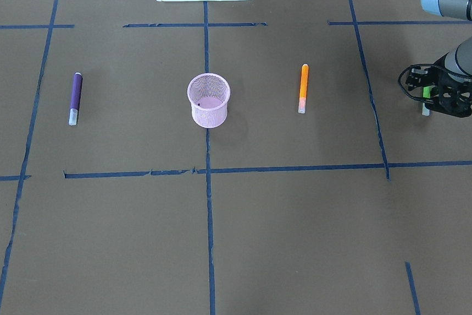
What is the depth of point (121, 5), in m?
1.014
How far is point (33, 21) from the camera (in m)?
0.975
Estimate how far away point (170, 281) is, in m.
0.742
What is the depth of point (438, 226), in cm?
81.0
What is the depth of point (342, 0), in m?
1.056
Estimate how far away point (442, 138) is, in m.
0.888
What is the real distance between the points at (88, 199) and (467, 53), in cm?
79.1
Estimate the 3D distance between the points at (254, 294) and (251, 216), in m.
0.149
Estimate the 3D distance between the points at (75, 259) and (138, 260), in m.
0.125
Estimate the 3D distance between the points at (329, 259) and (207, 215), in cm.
26.5
